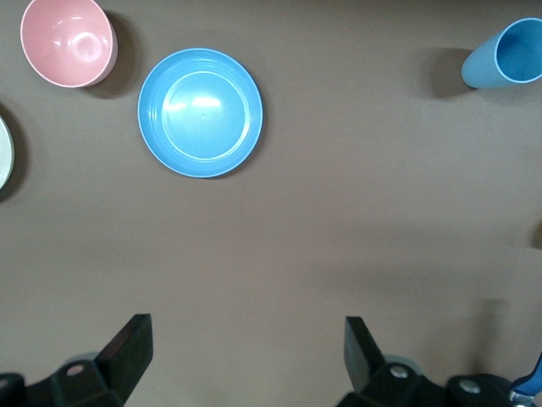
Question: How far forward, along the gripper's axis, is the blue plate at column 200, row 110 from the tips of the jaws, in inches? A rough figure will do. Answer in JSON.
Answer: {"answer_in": 15}

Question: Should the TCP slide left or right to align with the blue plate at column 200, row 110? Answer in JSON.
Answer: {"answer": "left"}

